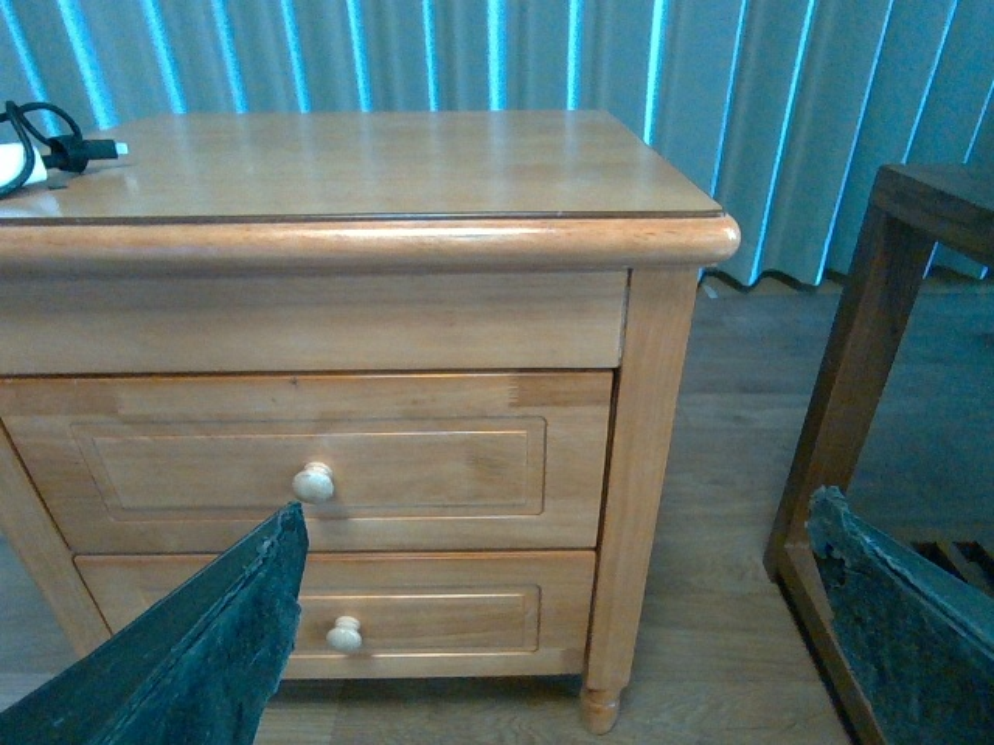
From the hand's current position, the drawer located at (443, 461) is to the left.
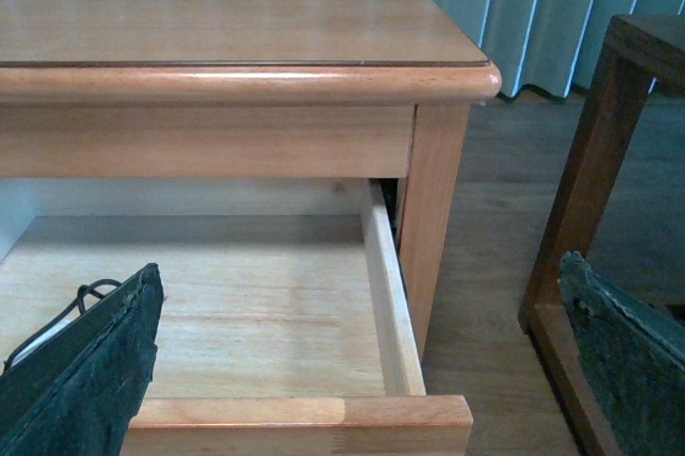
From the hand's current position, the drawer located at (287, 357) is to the left.
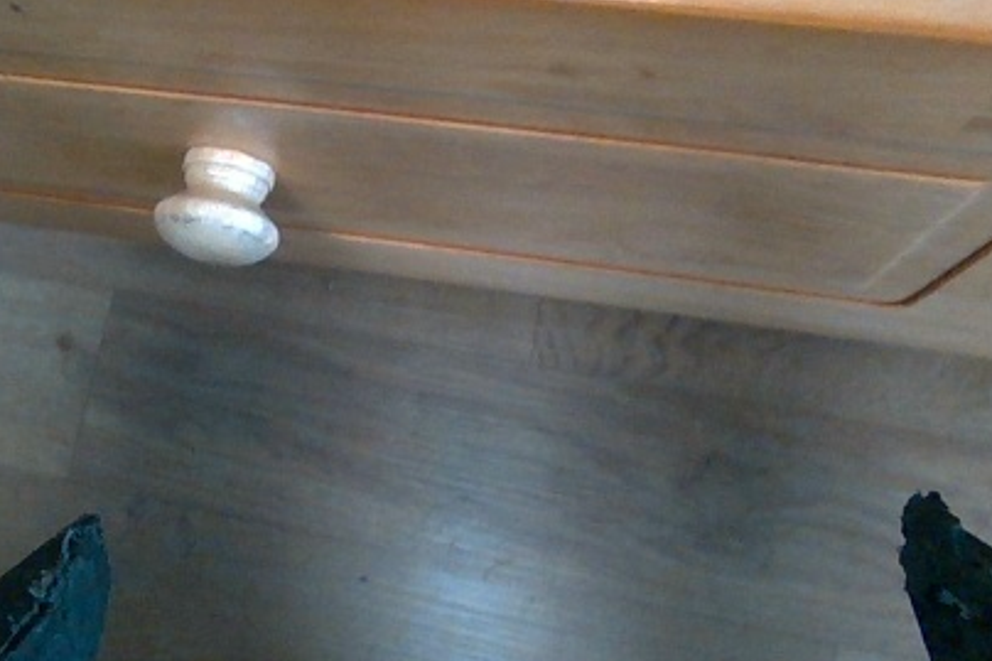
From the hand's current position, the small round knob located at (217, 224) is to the left.
